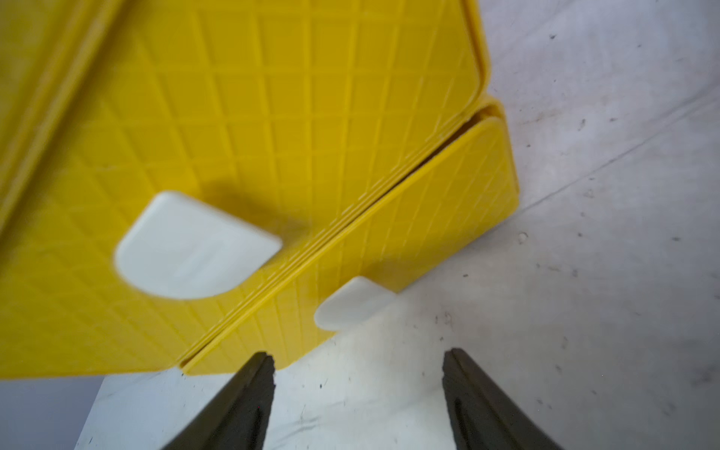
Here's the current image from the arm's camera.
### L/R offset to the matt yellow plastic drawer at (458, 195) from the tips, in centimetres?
Right by 4.0cm

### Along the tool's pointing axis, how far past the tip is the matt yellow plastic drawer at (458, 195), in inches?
~1.3in

